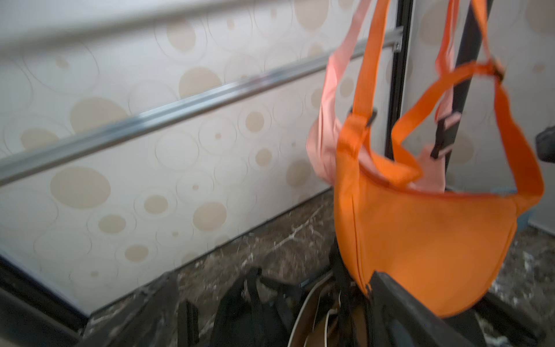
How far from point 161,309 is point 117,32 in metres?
0.502

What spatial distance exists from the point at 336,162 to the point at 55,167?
57.9cm

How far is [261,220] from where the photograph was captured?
719 millimetres

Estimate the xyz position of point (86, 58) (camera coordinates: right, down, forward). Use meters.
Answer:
(-0.365, -0.207, 0.374)

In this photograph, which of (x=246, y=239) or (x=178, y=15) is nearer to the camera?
(x=178, y=15)

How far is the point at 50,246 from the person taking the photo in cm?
46.9

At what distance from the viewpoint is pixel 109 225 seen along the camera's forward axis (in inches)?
20.04

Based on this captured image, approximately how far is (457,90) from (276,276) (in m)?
0.509

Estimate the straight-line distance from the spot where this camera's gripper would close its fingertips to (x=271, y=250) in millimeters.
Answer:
517

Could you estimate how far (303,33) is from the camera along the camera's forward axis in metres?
0.524

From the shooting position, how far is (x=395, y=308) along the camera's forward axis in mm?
77

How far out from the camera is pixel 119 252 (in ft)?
1.790

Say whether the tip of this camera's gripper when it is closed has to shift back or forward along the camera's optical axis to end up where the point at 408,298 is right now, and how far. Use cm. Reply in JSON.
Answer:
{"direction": "back", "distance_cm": 2.2}

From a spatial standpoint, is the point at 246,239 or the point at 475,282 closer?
the point at 475,282

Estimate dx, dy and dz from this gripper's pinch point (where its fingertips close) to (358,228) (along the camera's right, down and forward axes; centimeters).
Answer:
(9.8, 1.1, 13.5)

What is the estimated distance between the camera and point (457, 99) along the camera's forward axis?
0.286m

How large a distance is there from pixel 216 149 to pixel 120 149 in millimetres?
218

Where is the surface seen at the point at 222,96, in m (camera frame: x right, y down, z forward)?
(-0.130, -0.176, 0.478)

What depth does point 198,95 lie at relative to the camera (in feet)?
1.515

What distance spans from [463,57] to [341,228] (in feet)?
0.906

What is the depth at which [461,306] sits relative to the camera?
0.724ft

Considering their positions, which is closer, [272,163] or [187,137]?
[187,137]

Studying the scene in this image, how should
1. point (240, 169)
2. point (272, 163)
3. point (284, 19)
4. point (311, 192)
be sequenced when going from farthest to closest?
point (311, 192) > point (272, 163) > point (240, 169) > point (284, 19)

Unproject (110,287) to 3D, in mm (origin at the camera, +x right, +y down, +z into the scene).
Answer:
(-485, 316, 570)

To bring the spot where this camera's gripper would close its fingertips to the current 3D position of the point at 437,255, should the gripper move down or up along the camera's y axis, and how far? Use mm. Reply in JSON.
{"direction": "down", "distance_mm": 43}

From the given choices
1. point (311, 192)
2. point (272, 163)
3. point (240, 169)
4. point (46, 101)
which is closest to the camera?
point (46, 101)

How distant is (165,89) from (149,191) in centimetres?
25.3
